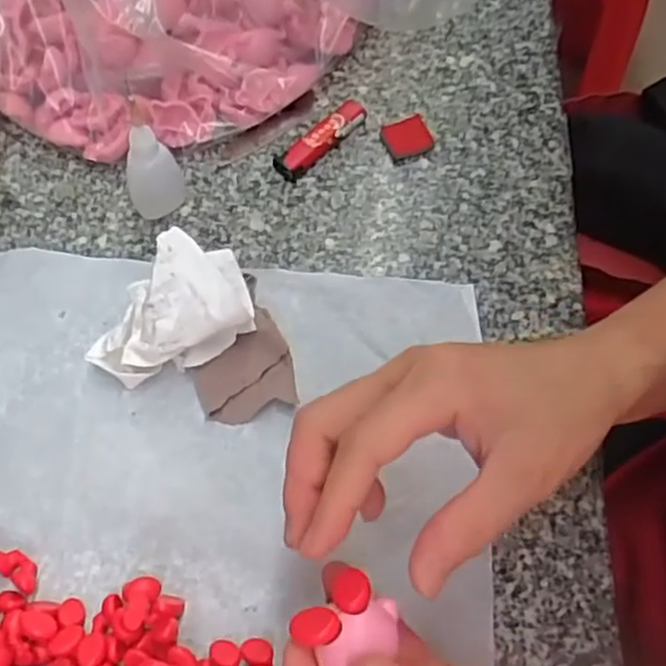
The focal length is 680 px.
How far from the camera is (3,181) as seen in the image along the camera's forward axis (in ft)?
1.52

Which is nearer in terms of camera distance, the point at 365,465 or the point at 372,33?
the point at 365,465

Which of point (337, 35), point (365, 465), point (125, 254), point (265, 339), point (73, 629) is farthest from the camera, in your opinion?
point (337, 35)

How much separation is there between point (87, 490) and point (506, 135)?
14.09 inches

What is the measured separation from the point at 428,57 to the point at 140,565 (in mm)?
405

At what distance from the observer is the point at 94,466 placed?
0.36 metres

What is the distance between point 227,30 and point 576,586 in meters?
0.40

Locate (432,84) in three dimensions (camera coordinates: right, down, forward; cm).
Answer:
(7.0, -17.8, 51.0)

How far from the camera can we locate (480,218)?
0.45 m

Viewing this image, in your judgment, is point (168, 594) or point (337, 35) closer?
point (168, 594)

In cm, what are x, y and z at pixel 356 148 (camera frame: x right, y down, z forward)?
(1.5, -12.5, 47.9)

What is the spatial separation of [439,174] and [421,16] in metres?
0.14

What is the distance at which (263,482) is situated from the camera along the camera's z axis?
1.189 ft

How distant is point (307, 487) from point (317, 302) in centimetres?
18.6

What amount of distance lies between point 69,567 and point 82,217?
0.23m

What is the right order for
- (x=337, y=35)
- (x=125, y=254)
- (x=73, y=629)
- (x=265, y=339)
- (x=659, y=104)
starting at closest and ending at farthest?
1. (x=73, y=629)
2. (x=265, y=339)
3. (x=125, y=254)
4. (x=337, y=35)
5. (x=659, y=104)

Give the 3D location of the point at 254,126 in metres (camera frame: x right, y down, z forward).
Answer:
(-0.055, -0.140, 0.473)

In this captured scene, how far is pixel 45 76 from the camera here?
443 mm

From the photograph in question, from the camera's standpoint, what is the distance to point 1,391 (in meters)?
0.39

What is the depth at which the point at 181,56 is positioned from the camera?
1.485ft

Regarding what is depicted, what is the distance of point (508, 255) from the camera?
440 millimetres

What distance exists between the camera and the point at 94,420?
0.38 meters

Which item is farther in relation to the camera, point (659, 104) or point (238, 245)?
point (659, 104)
